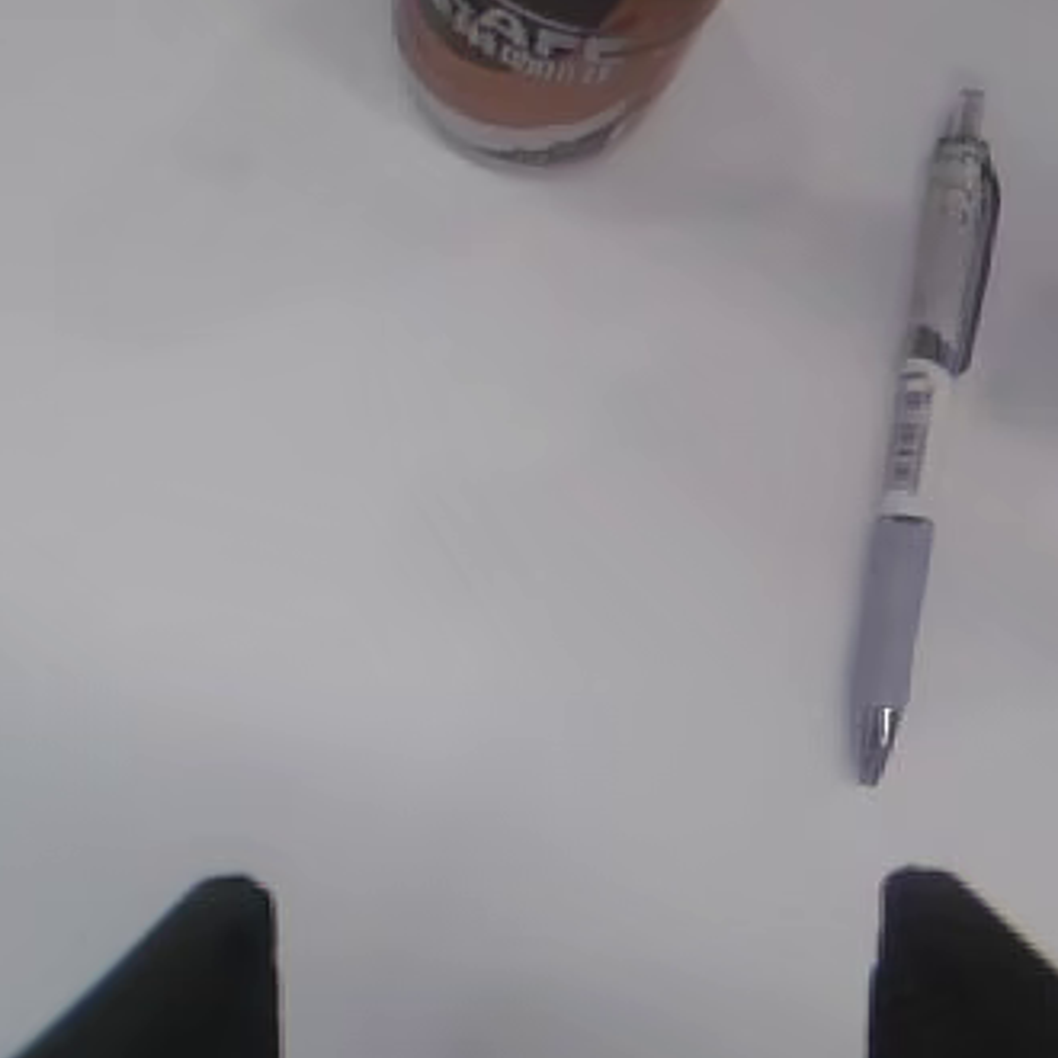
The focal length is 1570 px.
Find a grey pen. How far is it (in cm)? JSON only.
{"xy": [957, 226], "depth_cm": 32.0}
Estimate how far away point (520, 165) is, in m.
0.308
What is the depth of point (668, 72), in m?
0.275
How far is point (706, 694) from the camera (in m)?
0.304
